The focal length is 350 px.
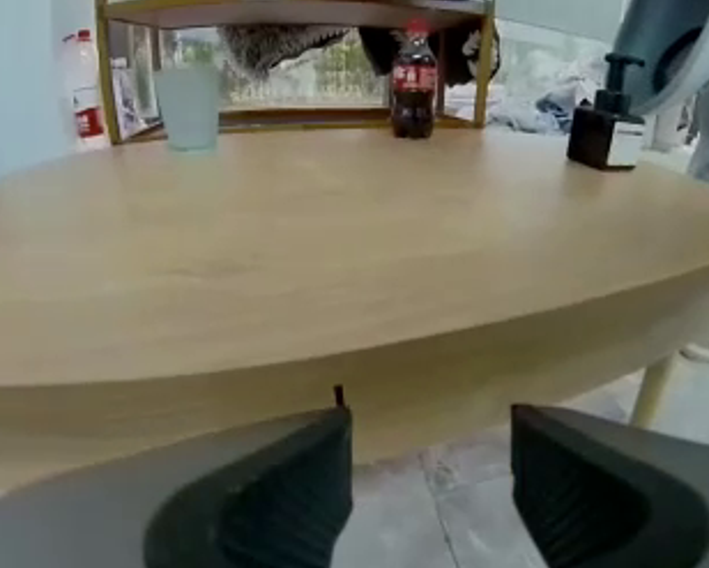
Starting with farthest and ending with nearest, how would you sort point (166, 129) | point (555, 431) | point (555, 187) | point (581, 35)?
point (581, 35), point (166, 129), point (555, 187), point (555, 431)

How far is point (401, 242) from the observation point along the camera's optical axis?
18.1 centimetres

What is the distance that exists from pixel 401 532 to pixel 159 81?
65.7 cm

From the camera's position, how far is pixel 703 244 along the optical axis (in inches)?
6.36

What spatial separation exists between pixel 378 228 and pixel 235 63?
76.7cm

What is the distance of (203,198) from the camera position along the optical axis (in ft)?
0.831

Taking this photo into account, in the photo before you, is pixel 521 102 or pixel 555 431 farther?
pixel 521 102

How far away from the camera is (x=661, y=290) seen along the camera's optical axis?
137 mm

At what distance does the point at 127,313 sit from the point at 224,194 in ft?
0.475

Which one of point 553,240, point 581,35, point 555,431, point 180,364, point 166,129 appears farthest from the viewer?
point 581,35

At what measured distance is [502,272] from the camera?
151 millimetres

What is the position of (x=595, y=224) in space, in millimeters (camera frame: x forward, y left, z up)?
(194, -159, 38)

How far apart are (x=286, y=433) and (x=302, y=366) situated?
3.3 cm

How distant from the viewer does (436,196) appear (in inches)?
9.54

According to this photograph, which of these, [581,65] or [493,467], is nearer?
[493,467]

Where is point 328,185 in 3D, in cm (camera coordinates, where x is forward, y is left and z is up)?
(27.1, 2.2, 7.8)

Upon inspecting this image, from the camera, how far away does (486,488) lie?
0.483 m

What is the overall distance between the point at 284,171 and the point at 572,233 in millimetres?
246

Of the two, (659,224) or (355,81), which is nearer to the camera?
(659,224)

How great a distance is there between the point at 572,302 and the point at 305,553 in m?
0.129

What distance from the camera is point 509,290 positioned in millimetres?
138

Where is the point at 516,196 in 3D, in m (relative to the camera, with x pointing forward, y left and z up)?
(0.240, -0.123, 0.066)

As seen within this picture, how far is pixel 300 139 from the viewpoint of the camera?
45.5cm
